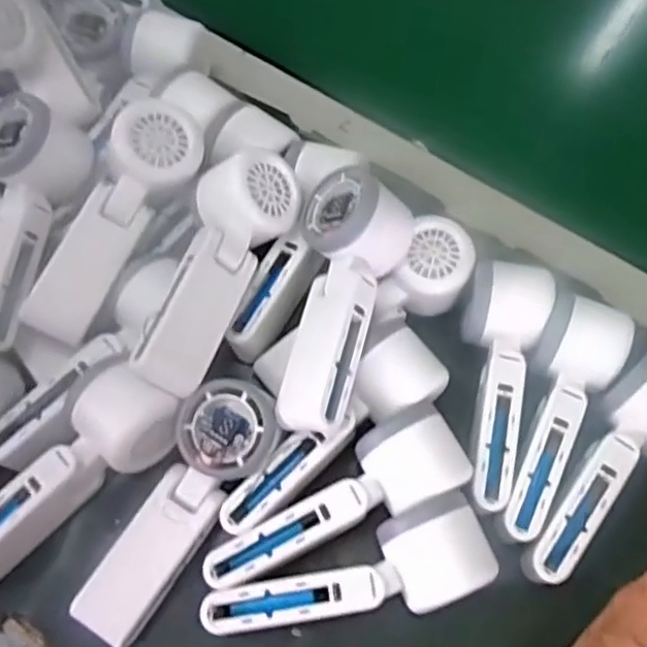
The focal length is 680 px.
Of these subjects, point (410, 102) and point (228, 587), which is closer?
point (228, 587)

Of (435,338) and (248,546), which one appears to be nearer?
(248,546)

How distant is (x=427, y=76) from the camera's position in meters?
0.883

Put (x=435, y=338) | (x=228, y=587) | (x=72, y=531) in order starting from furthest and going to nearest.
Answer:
(x=435, y=338) → (x=72, y=531) → (x=228, y=587)

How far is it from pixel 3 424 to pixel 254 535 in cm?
16.6

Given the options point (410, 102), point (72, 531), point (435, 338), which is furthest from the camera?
point (410, 102)

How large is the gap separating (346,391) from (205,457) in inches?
3.58

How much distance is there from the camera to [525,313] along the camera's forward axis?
0.444 meters

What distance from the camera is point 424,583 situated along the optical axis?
0.375m

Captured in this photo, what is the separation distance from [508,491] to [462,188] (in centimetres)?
24.9

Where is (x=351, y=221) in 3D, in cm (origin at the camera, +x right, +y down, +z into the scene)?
(1.8, -6.3, 42.2)

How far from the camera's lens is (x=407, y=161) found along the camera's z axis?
1.801 feet

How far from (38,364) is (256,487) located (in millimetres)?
160

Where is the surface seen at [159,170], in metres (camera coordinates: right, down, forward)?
(-0.105, -0.098, 0.450)

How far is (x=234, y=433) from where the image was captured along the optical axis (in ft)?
1.325

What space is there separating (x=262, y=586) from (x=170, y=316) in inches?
6.41

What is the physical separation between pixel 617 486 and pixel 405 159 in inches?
11.72

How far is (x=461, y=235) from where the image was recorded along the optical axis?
45.3 centimetres

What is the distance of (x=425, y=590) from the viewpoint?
1.232 ft

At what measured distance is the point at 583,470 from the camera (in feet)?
1.322

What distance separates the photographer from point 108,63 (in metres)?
0.527

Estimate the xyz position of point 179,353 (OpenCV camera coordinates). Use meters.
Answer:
(-0.083, 0.018, 0.402)

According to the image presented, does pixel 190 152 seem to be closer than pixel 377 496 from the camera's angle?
No
